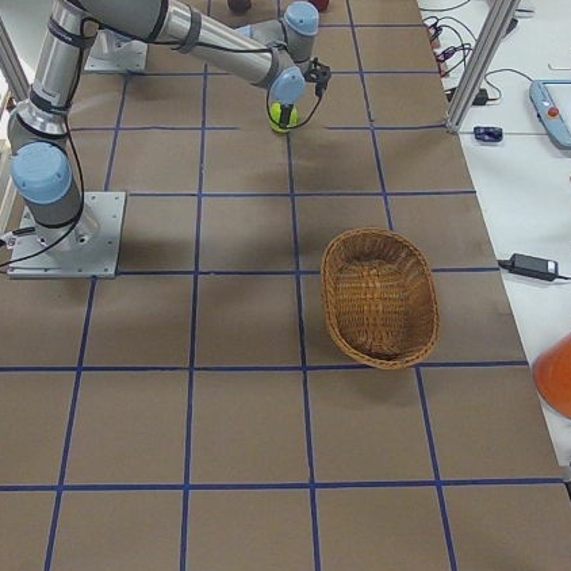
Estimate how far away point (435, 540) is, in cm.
89.7
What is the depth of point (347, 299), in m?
1.124
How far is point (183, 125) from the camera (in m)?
1.434
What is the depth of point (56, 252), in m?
1.181
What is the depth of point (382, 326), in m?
1.086
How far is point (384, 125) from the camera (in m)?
1.424
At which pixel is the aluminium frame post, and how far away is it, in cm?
(504, 8), 110.3 cm
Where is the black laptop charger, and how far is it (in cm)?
(543, 268), 124.7 cm
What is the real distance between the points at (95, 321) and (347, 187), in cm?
71.9
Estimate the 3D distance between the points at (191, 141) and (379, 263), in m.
0.628
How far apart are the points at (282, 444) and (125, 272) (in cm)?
53.9
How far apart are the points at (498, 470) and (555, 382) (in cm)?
23.5
